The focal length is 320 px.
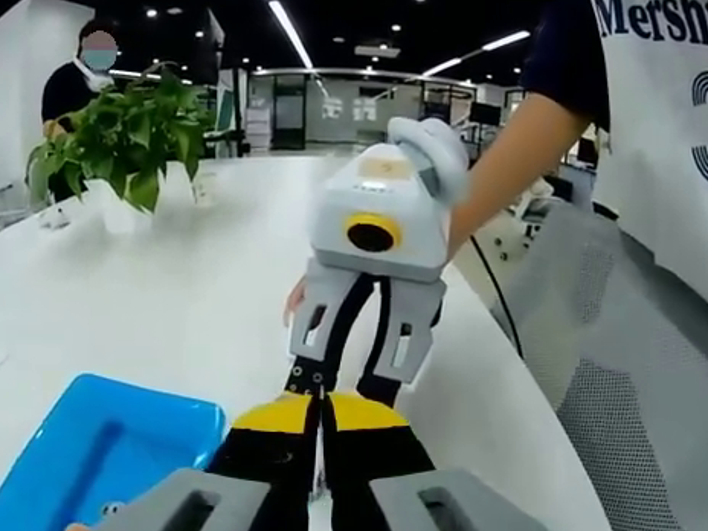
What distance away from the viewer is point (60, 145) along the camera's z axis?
1.170ft

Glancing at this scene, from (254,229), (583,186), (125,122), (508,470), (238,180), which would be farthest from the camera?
(583,186)

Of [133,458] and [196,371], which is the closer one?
[133,458]

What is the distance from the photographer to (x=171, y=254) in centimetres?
47.3

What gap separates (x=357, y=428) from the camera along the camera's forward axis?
89 millimetres

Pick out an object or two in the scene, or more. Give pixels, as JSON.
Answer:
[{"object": "container", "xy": [67, 470]}]

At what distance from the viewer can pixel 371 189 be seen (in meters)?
0.146

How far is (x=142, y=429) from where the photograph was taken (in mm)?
179

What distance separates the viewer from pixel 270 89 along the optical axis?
4798mm

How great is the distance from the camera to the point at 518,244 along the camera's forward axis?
101.53 inches

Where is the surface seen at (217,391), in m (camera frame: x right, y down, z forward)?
(-0.112, 0.108, 0.239)

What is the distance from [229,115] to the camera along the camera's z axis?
5.109ft

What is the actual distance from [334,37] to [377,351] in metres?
5.427

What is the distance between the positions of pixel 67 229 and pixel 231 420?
70.8cm

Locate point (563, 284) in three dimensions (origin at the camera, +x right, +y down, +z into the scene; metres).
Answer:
(0.239, 0.024, 0.308)

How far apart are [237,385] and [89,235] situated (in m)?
0.567

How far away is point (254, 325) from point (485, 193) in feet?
0.863

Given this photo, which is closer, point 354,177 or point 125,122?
point 354,177
